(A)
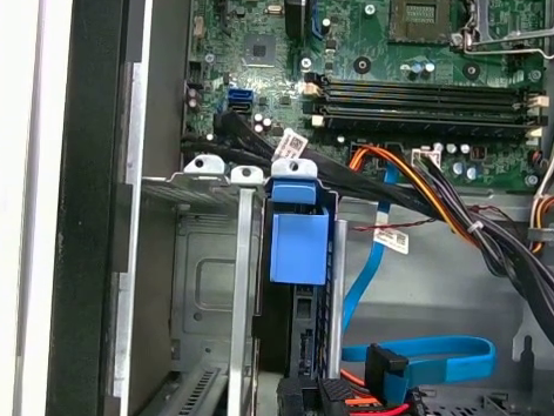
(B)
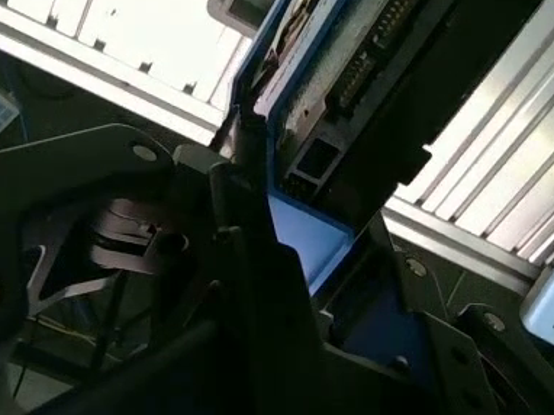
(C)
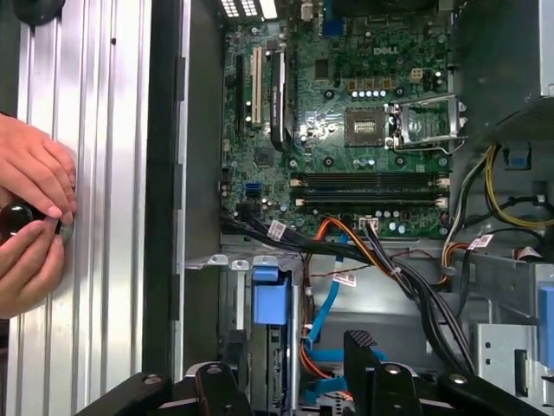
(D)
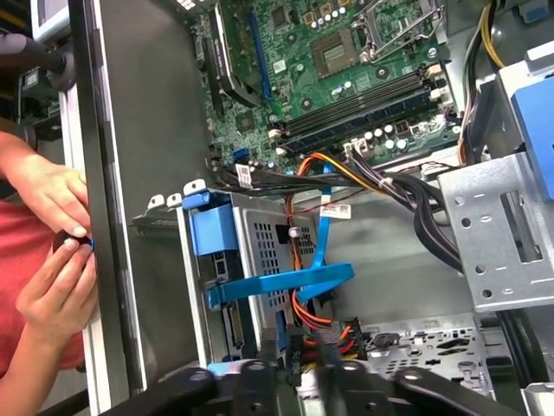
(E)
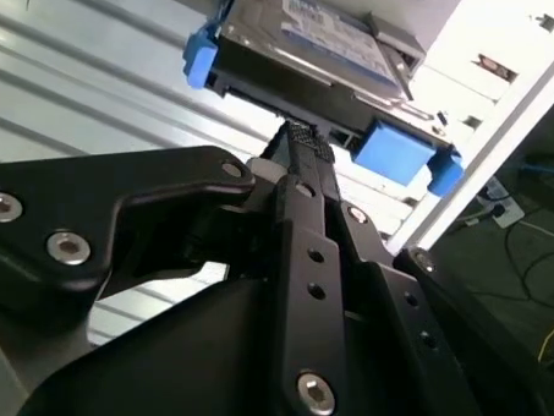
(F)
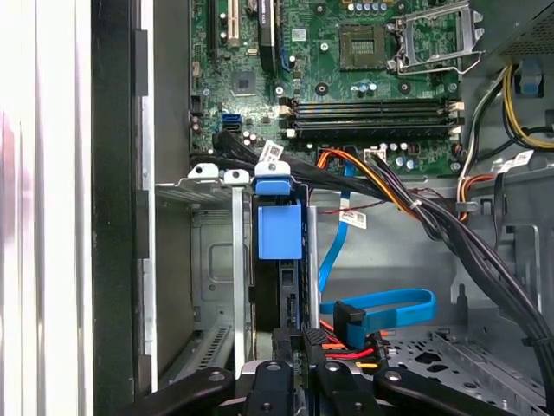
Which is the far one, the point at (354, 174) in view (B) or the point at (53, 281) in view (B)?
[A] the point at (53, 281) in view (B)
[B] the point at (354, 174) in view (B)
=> [B]
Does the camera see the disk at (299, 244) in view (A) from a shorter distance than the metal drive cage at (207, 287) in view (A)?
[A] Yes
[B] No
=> [A]
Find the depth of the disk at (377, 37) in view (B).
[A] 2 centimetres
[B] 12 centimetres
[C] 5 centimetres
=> [B]
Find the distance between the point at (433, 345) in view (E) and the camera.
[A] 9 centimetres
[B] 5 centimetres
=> [A]
